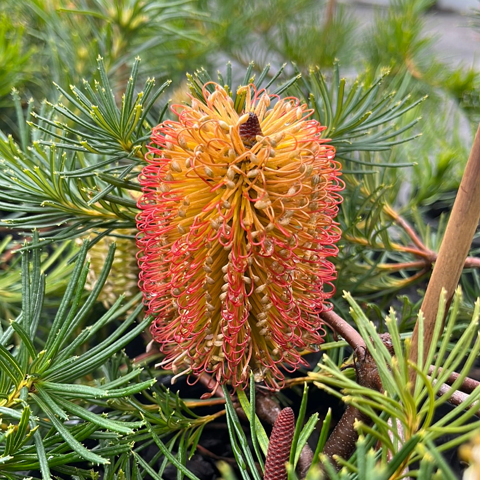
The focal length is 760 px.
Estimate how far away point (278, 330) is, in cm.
33.9
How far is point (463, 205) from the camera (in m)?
0.284
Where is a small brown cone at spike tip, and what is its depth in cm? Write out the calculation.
Location: (250, 130)
Edges: (247, 147), (253, 112)
Size in pixels = sqrt((253 - 247)^2 + (147 - 112)^2) = 36 px
Real size: about 1.5 cm
Distance = focal length * real size / size in pixels = 760 * 1.5 / 36 = 31.7 cm
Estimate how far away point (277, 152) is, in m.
0.323
